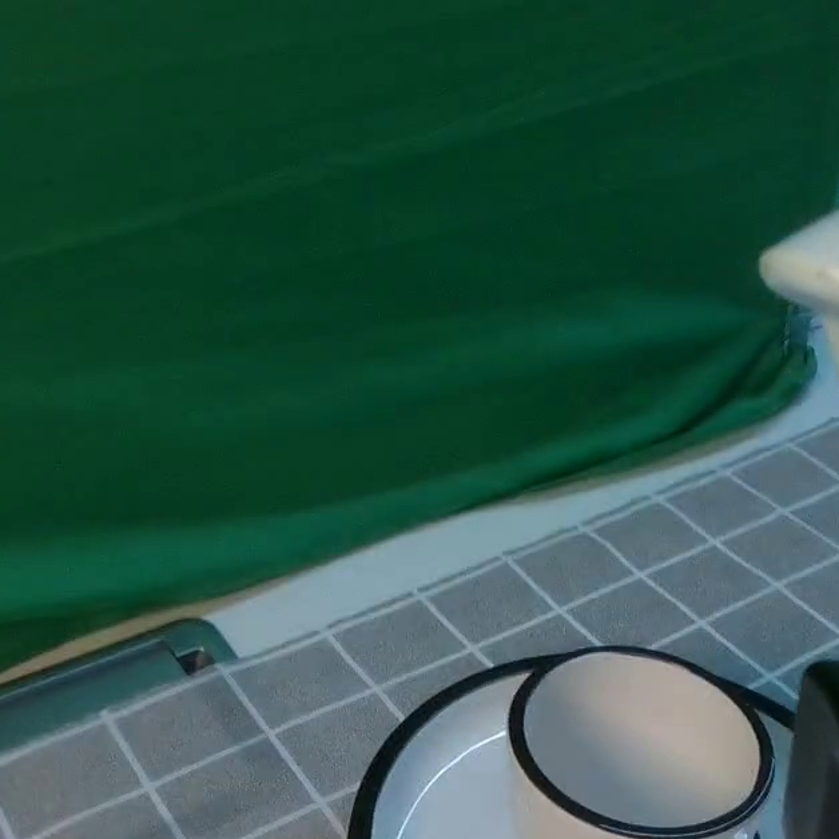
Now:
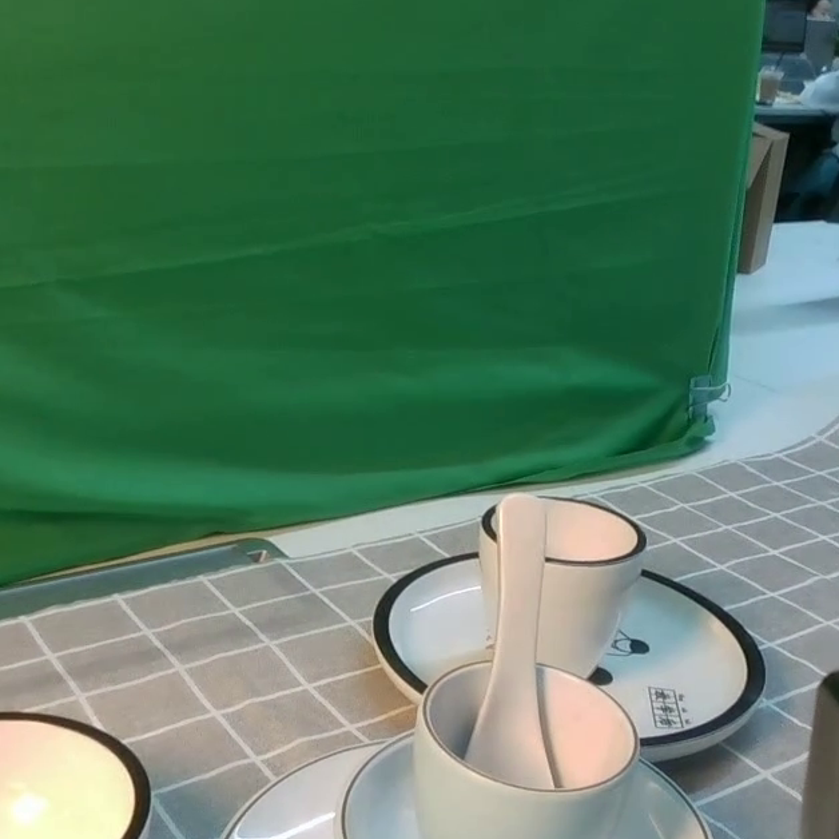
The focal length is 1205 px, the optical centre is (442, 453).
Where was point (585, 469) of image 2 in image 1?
[648, 453]
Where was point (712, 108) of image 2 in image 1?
out of view
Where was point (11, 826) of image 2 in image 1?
out of view
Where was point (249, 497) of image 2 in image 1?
[171, 569]
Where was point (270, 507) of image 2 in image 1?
[206, 575]
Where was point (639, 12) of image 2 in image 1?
out of view
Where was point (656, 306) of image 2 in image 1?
[750, 220]
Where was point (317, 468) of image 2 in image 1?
[274, 507]
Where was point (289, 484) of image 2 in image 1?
[234, 537]
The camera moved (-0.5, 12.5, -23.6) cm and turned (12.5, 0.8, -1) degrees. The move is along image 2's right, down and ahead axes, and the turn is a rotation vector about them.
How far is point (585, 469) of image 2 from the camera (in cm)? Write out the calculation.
Match in image 1: (648, 453)
Lens distortion: small
Without the rotation = (648, 453) rotated by (-12.5, -0.8, 1) degrees = (633, 723)
Parallax in y = 723 - 469 = 254 px
Pixels from centre = 723 - 453 = 270 px
Depth = (focal length * move down - pixels from centre * move ahead) / parallax = (1205 * 12.5 - 270 * (-23.6)) / 254 = (15062.5 - (-6372)) / 254 = 21434.5 / 254 = 84.4 cm
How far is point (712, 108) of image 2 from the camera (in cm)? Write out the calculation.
Match in image 1: out of view, so can't triangulate
Depth: about 82.9 cm
